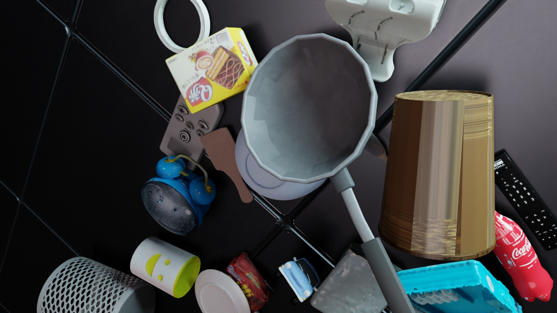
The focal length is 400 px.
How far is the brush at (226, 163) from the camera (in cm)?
65.2
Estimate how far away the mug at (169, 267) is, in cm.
76.8
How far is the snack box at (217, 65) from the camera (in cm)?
56.0
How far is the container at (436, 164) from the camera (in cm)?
46.2
